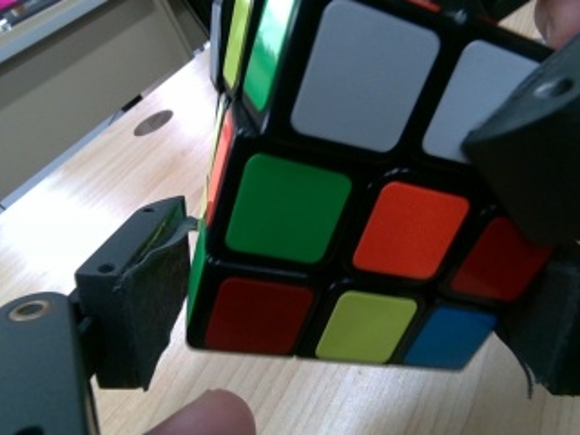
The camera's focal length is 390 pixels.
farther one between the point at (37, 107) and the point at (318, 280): The point at (37, 107)
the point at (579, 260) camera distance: 7.5 cm
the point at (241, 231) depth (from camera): 6.7 cm
